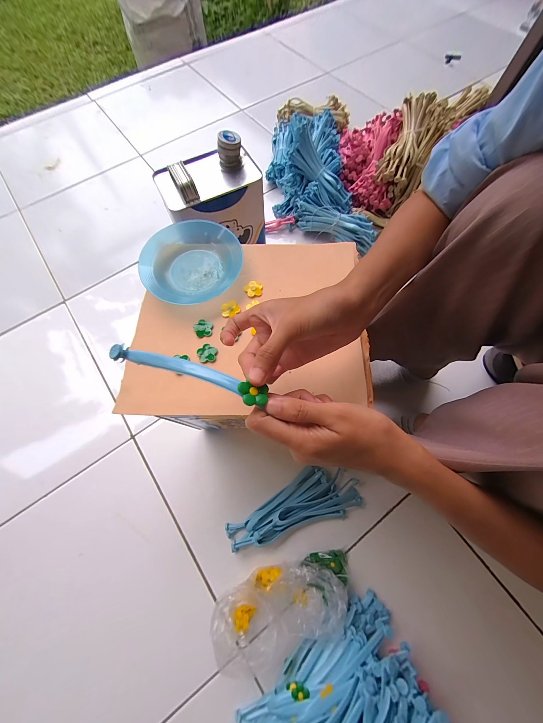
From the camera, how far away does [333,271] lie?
33.3cm

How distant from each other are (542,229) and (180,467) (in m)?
0.57

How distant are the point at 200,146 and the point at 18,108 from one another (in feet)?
3.96

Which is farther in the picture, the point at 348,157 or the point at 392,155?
the point at 348,157

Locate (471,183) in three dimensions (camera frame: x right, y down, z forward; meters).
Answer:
(0.182, -0.162, 0.227)

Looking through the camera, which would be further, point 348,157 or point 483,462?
point 348,157

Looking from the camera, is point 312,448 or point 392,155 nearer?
point 312,448

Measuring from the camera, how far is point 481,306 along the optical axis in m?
0.24

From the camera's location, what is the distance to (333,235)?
24.48 inches

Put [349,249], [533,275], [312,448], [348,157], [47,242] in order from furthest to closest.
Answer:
[47,242] → [348,157] → [349,249] → [533,275] → [312,448]

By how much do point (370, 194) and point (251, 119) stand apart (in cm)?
62.0

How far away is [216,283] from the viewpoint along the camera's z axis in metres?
0.33

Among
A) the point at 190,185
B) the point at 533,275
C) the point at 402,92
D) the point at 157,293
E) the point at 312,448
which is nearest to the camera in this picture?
the point at 312,448

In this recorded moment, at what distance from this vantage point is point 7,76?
1.34 m

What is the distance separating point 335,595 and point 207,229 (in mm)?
550

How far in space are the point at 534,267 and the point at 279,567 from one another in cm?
51.4

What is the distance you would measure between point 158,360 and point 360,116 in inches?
61.57

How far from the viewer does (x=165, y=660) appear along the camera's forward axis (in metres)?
0.43

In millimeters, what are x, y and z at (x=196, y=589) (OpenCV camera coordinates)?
(-152, 463, 509)

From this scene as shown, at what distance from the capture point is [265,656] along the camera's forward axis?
34.0 centimetres

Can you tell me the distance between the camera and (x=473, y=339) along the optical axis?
288 mm

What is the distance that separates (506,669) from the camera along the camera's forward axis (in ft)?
1.36

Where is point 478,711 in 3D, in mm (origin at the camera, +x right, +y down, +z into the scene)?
(310, 524, 374)
